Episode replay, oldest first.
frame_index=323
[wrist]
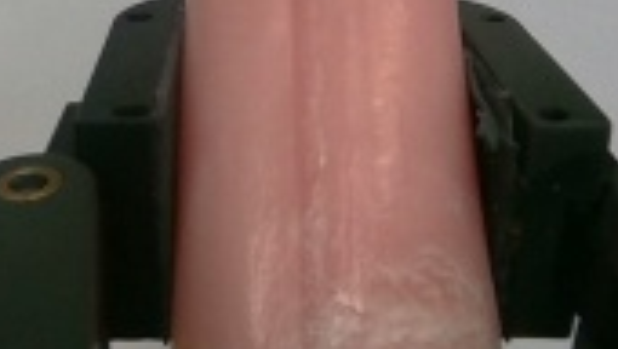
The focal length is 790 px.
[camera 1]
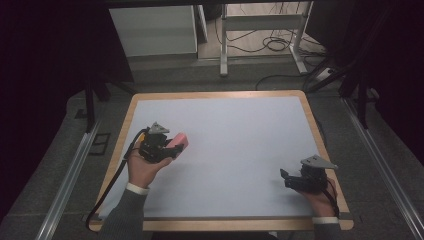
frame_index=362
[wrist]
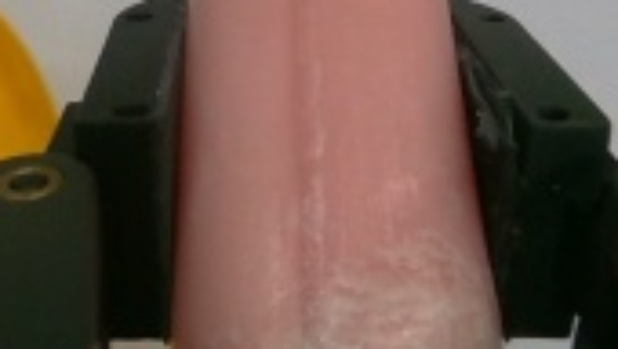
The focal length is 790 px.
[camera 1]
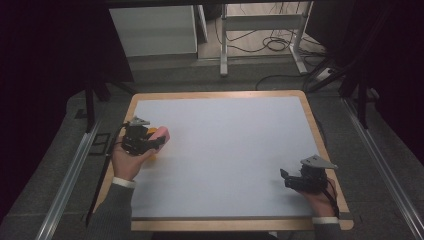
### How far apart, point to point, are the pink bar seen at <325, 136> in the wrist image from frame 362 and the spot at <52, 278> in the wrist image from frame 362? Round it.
3 cm

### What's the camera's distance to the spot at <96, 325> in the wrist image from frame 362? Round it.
6 cm

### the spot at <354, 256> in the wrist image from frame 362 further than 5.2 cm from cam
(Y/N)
Y

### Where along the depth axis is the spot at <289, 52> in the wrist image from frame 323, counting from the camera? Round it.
8 cm

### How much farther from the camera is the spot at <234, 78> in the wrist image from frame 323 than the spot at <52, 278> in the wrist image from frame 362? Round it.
2 cm

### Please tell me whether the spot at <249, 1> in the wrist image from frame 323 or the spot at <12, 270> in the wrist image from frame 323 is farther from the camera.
the spot at <249, 1> in the wrist image from frame 323

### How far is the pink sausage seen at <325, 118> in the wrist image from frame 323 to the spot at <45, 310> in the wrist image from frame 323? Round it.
4 cm

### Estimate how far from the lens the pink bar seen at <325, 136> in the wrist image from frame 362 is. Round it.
8 cm

